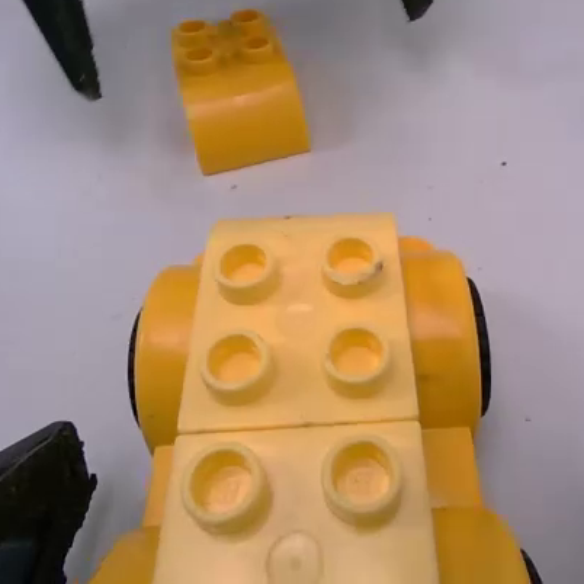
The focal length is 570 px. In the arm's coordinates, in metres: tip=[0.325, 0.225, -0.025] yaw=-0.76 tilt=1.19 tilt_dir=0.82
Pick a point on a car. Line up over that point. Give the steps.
Car: at (298, 366)
Where the gripper would land: (363, 450)
Offset right in the picture ≈ -0.008 m
Offset up in the picture ≈ 0.004 m
Picture right, in the arm's axes = (cos(yaw), sin(yaw)) = (cos(-0.76), sin(-0.76)) = (0.725, -0.689)
Picture up, in the arm's axes = (-sin(yaw), cos(yaw)) = (0.689, 0.725)
Move = offset right × picture right + offset up × picture up = -0.008 × (0.725, -0.689) + 0.004 × (0.689, 0.725) = (-0.003, 0.008) m
New position = tip + move = (0.325, 0.225) + (-0.003, 0.008) = (0.322, 0.233) m
Distance to move = √((-0.003)² + 0.008²) = 0.009 m
Already lined up (within 0.02 m)? 0.009 < 0.02, so yes
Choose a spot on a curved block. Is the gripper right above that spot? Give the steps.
Curved block: at (240, 105)
Where the gripper would land: (363, 450)
Offset right in the picture ≈ -0.033 m
Offset up in the picture ≈ 0.096 m
Picture right, in the arm's axes = (cos(yaw), sin(yaw)) = (cos(-0.76), sin(-0.76)) = (0.725, -0.689)
Picture up, in the arm's axes = (-sin(yaw), cos(yaw)) = (0.689, 0.725)
Move = offset right × picture right + offset up × picture up = -0.033 × (0.725, -0.689) + 0.096 × (0.689, 0.725) = (0.042, 0.092) m
New position = tip + move = (0.325, 0.225) + (0.042, 0.092) = (0.367, 0.317) m
Distance to move = √(0.042² + 0.092²) = 0.101 m
Lined up (within 0.02 m)? 0.101 ≥ 0.02, so no
